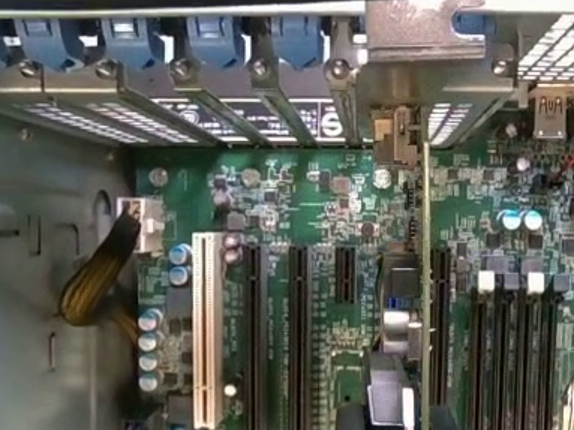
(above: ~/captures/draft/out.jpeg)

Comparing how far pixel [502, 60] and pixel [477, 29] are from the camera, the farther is pixel [502, 60].
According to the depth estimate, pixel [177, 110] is 19.1 cm from the camera.
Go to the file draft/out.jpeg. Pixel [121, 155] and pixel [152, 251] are 4.7 cm apart.
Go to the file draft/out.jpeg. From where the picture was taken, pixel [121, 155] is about 27.6 cm away.
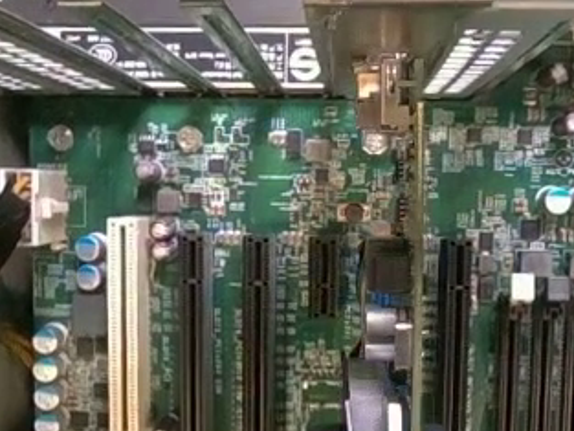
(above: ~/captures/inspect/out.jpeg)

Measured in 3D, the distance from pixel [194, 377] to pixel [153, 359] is 1.5 cm.
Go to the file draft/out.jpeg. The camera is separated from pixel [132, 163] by 28.4 cm.
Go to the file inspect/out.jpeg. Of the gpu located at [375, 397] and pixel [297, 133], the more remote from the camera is pixel [297, 133].
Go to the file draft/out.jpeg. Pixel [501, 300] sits 24.3 cm from the camera.
